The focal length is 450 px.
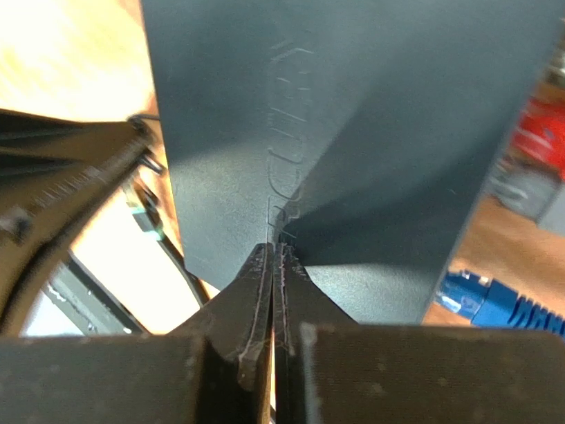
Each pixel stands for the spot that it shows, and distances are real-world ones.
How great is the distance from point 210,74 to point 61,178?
83mm

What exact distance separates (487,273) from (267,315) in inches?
3.35

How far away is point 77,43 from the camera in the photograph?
0.645 ft

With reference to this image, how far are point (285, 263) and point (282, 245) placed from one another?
0.062 ft

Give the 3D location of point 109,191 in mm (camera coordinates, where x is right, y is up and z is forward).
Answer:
(-72, 8, 185)

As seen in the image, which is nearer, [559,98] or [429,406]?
[429,406]

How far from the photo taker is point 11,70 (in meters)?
0.248

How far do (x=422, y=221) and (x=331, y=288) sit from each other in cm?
4.5

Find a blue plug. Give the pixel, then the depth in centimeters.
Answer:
[487, 301], 13.4 centimeters

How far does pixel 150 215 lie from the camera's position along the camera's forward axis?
0.787 ft

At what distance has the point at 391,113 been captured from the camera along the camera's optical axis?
94 millimetres

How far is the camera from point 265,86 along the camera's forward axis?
0.363 ft

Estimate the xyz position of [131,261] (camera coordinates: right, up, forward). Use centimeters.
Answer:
(-10.4, -3.4, 30.6)

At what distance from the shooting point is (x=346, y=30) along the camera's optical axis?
8.9 cm

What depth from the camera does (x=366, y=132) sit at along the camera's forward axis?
0.100m

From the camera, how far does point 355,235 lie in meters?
0.120

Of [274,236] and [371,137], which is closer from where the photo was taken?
[371,137]

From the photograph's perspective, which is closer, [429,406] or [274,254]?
[429,406]
